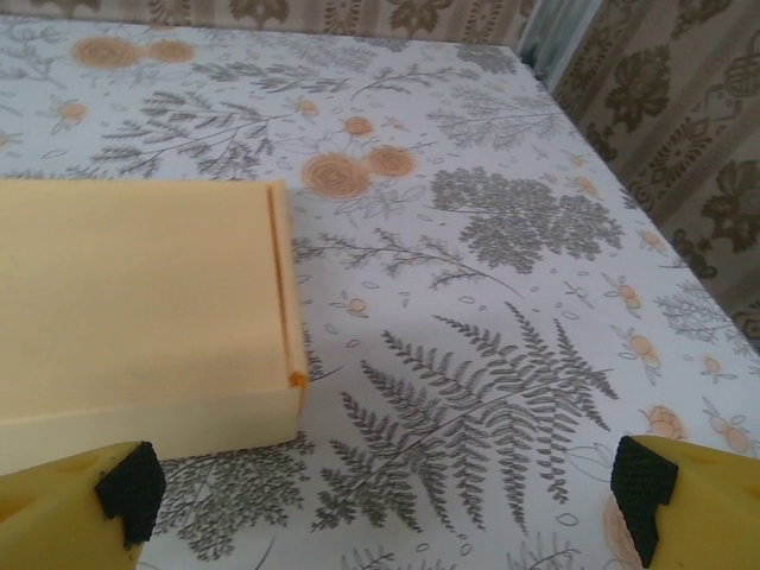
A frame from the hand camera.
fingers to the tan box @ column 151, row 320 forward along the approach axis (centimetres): 6.8
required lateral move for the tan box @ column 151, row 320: left
